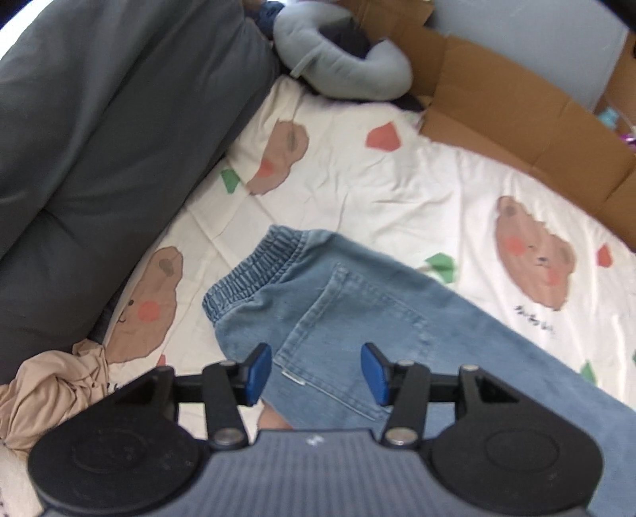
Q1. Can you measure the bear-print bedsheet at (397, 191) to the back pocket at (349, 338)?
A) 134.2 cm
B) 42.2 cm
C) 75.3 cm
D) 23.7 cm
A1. D

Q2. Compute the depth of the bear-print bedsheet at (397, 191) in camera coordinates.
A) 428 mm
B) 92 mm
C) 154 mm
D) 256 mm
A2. A

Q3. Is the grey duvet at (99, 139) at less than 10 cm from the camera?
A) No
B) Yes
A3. A

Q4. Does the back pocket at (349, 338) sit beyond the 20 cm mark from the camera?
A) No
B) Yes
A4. B

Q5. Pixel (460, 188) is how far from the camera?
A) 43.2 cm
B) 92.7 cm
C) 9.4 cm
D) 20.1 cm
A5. A

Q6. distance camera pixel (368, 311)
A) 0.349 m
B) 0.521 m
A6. A

